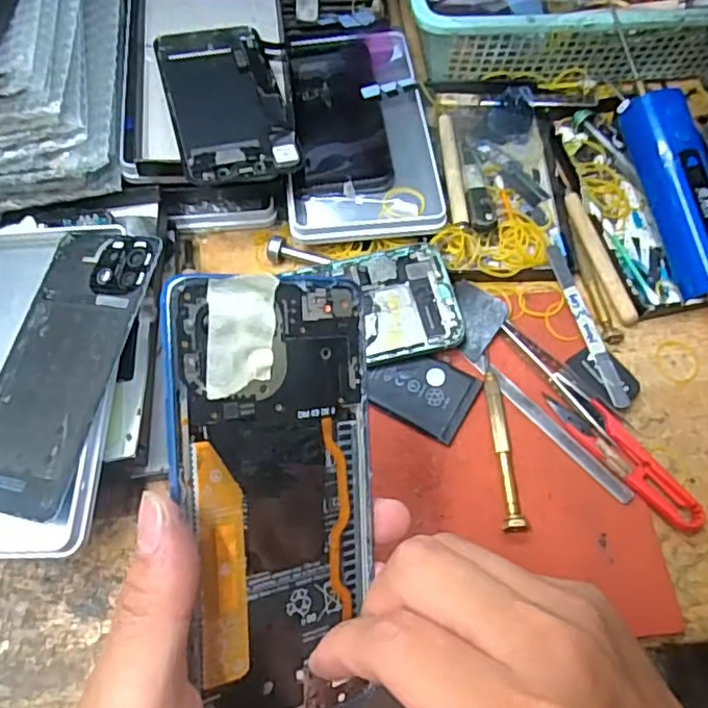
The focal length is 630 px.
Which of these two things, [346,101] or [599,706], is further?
[346,101]

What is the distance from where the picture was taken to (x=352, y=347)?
9.05 inches

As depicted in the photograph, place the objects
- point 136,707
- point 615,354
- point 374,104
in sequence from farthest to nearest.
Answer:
point 374,104
point 615,354
point 136,707

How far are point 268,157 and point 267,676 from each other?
10.97 inches

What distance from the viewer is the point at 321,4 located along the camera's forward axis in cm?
49.4

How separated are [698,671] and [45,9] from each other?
971 mm

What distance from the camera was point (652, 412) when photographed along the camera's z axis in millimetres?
369

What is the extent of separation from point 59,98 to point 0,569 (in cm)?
25.0

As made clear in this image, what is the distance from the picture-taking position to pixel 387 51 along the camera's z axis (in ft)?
1.509

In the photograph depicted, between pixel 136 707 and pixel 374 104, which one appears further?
pixel 374 104

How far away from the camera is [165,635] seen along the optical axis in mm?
175

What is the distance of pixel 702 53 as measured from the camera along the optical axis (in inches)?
18.03

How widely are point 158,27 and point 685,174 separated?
0.356 m

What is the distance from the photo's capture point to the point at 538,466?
34.8cm

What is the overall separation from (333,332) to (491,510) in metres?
0.168

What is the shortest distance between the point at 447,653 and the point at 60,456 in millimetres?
214

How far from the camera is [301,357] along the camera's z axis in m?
0.218

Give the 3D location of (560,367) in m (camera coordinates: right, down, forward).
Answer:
(0.123, 0.008, 0.372)

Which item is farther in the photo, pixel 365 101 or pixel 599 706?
pixel 365 101

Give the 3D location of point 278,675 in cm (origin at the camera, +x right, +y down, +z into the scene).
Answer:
(-2.6, 11.0, 21.5)

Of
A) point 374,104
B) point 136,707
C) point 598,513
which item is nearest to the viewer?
point 136,707

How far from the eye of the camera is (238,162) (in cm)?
36.6

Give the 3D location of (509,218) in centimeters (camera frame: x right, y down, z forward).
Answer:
(10.5, -9.2, 42.4)
